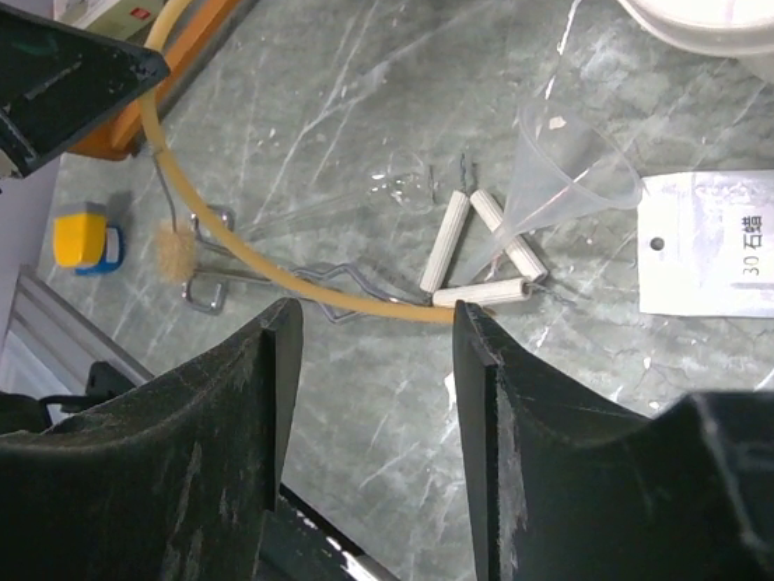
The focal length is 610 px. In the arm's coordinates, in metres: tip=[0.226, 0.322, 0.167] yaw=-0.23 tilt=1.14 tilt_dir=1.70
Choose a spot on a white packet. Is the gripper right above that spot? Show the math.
White packet: pixel (770, 244)
Where the gripper would land: (600, 323)
Offset right in the image ~ 0.069 m
Offset up in the image ~ 0.031 m
Image right, in the arm's axes = (cos(yaw), sin(yaw)) = (cos(-0.23), sin(-0.23)) = (0.974, -0.228)
Image up, in the arm's axes = (-sin(yaw), cos(yaw)) = (0.228, 0.974)
Move = offset right * image right + offset up * image up = 0.069 * (0.974, -0.228) + 0.031 * (0.228, 0.974) = (0.074, 0.014) m
Goal = tip + move = (0.226, 0.322) + (0.074, 0.014) = (0.300, 0.336) m
Length of the move = sqrt(0.074**2 + 0.014**2) = 0.075 m
Lined up (within 0.02 m)? 0.075 >= 0.02, so no
